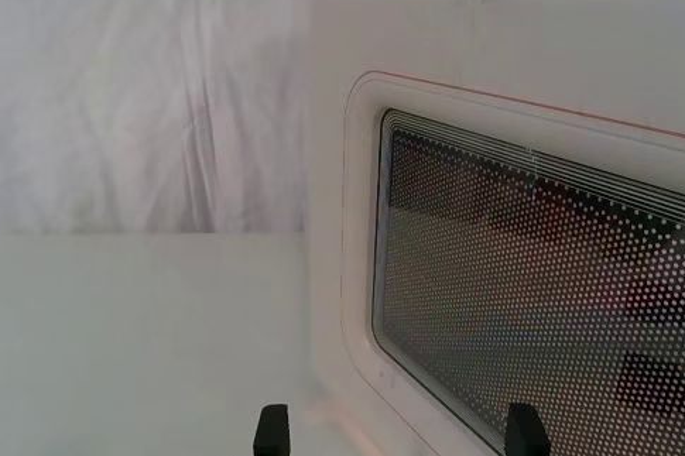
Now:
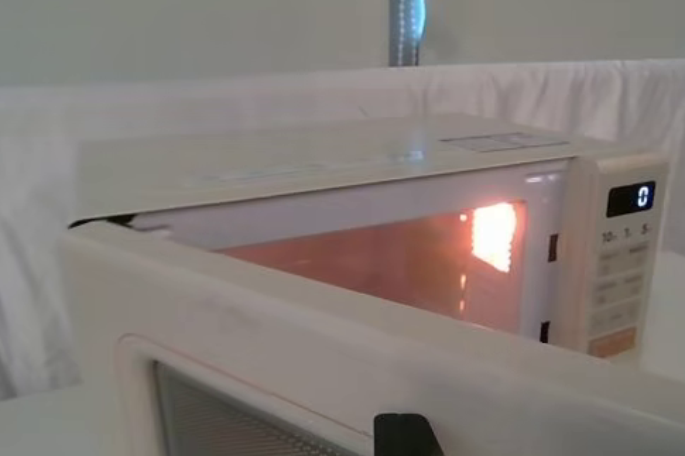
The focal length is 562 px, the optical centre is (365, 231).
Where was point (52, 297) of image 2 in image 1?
[257, 152]
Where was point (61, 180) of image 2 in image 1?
[281, 37]
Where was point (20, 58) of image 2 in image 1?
out of view
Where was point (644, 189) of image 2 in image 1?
out of view
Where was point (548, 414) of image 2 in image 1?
out of view
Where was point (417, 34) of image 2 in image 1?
out of view
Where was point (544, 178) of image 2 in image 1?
out of view
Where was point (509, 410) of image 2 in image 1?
out of view
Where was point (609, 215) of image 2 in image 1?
out of view
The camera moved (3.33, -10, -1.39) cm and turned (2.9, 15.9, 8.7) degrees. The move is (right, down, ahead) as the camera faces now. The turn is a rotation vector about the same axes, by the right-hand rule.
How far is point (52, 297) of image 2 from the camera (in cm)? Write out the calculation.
Match in image 1: (257, 152)
Lens distortion: small
Corrected for the turn = (257, 152) rotated by (-2.9, -15.9, -8.7) degrees = (73, 206)
Parallax in y = 206 - 297 = -91 px
Pixels from centre = 206 - 231 = -25 px
Depth = (focal length * move down - pixels from centre * move ahead) / parallax = (562 * (-10) - (-25) * (-1.39)) / (-91) = (-5620 - 34.75) / (-91) = -5654.75 / (-91) = 62.1 cm
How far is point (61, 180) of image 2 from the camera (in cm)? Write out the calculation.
Match in image 1: (281, 37)
Lens distortion: small
Corrected for the turn = (281, 37) rotated by (-2.9, -15.9, -8.7) degrees = (84, 80)
Parallax in y = 80 - 180 = -100 px
Pixels from centre = 80 - 231 = -151 px
Depth = (focal length * move down - pixels from centre * move ahead) / parallax = (562 * (-10) - (-151) * (-1.39)) / (-100) = (-5620 - 209.89) / (-100) = -5829.89 / (-100) = 58.3 cm
